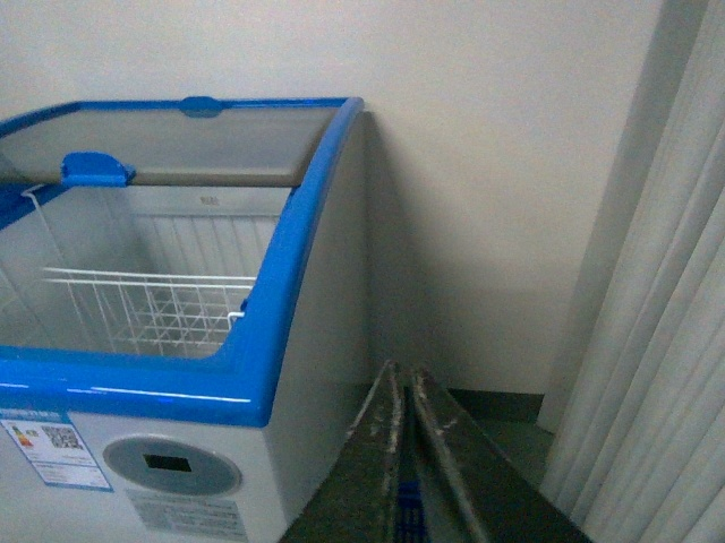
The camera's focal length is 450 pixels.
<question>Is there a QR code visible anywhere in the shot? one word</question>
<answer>Yes</answer>
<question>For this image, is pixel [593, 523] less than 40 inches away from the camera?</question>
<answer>yes</answer>
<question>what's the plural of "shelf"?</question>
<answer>shelves</answer>
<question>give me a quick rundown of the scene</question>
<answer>A white chest freezer with blue trim stands on the left, with a wire basket inside and a label on its front. Behind it is a plain pale wall, and a white curtain hangs on the right. A dark, blurry gripper pokes in from the bottom.</answer>
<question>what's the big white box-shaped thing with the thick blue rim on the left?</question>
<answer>a chest freezer</answer>
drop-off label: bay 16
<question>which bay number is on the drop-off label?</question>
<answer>The drop-off label says bay 16.</answer>
